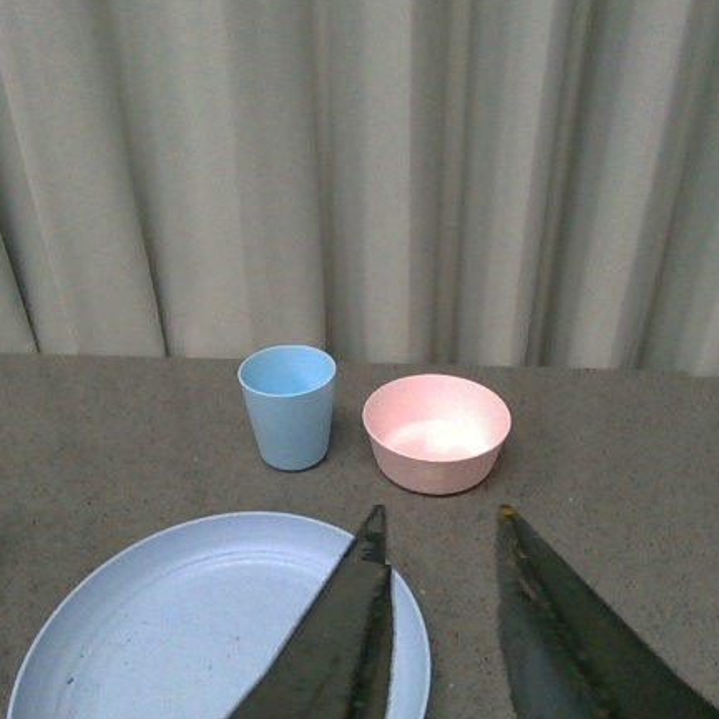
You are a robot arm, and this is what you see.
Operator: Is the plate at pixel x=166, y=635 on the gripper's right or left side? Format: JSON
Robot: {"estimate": "left"}
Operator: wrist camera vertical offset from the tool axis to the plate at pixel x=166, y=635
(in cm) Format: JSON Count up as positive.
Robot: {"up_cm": -27.3}
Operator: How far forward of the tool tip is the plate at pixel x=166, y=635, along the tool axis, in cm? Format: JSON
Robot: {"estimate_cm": 19.4}
